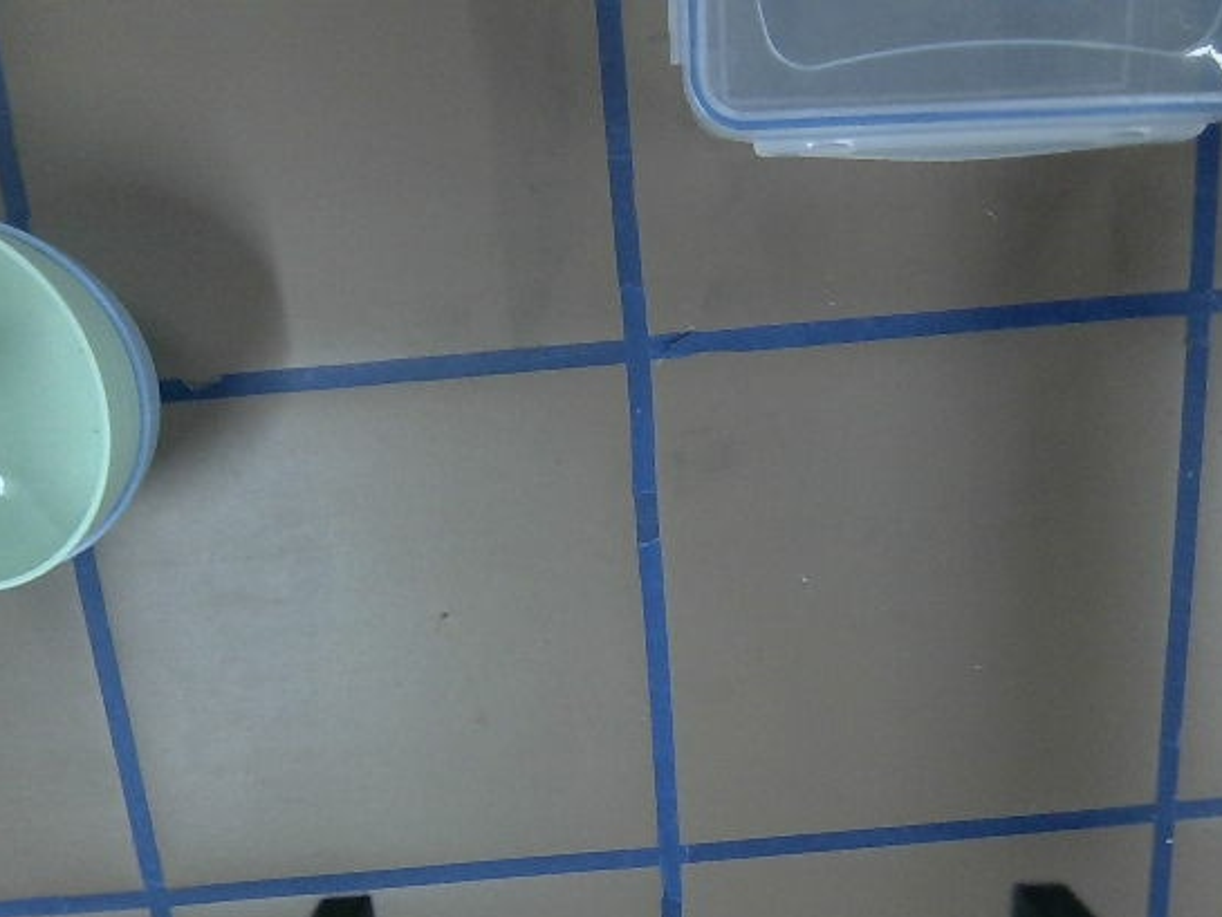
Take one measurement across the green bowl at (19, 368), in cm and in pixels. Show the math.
Actual size ≈ 12.8 cm
Edge pixels: (22, 234), (22, 581)
Size in pixels = 581 − 234 = 347 px
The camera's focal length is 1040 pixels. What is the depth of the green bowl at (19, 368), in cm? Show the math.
Distance = focal length × actual size / size in pixels = 1040 × 12.8 / 347 = 38.4 cm
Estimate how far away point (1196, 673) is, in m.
0.48
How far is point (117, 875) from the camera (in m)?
0.49
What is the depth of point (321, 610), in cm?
46.5
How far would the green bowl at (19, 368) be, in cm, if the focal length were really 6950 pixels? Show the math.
Distance = focal length × actual size / size in pixels = 6950 × 12.8 / 347 = 256.4 cm
